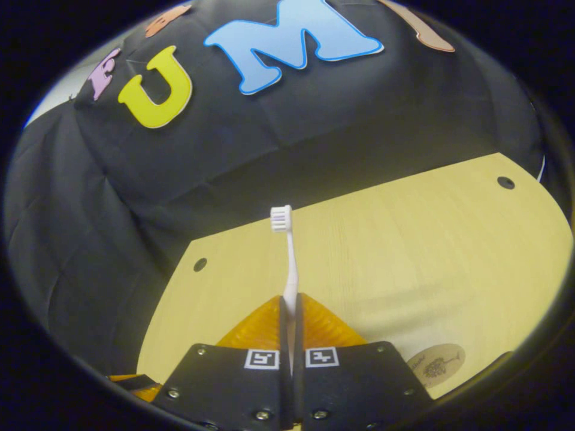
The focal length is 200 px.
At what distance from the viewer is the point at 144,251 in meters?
0.684

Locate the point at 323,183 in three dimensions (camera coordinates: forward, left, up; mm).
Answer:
(483, -89, 93)

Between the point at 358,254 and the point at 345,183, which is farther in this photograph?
the point at 345,183

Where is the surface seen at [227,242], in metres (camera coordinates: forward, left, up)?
(0.604, 0.190, -0.095)

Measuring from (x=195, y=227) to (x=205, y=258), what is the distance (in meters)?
0.191

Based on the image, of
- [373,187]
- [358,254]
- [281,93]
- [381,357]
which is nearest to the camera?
[381,357]

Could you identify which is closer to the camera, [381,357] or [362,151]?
[381,357]

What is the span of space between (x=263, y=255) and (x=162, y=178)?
477 millimetres

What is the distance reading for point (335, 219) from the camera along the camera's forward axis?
0.426 m

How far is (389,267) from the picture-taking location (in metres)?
0.261

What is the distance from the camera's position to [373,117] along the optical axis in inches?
13.39

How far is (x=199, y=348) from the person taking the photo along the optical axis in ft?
0.209

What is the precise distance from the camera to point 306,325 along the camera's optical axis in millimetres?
98

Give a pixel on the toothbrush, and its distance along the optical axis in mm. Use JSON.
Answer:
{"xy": [291, 282], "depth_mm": 154}

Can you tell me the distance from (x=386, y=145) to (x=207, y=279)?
0.591 m

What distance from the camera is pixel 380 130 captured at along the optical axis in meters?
0.356

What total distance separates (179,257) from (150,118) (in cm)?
65.4

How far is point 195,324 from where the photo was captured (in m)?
0.353
